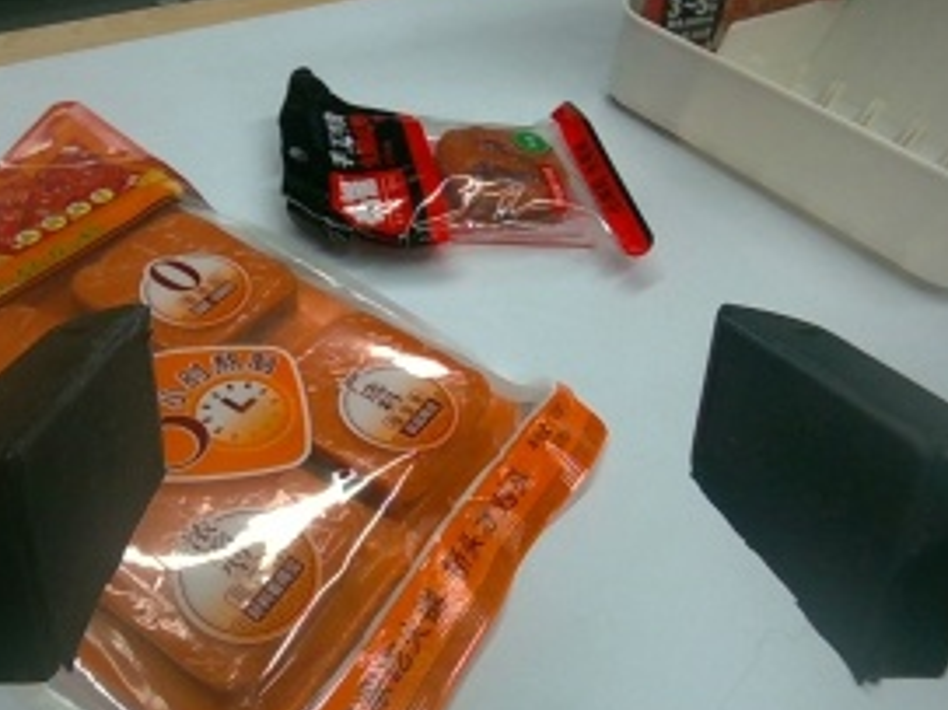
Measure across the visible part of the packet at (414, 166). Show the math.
True size: about 15.1 cm
Edges: (283, 150), (627, 192)
Apparent size = sqrt((627 - 283)^2 + (192 - 150)^2) = 347 px
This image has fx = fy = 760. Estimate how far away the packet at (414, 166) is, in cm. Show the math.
Distance = focal length * true size / apparent size = 760 * 15.1 / 347 = 33.1 cm
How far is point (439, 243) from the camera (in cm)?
30.0
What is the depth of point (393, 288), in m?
0.30
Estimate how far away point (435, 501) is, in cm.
21.6
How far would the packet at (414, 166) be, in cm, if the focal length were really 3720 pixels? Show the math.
Distance = focal length * true size / apparent size = 3720 * 15.1 / 347 = 161.9 cm
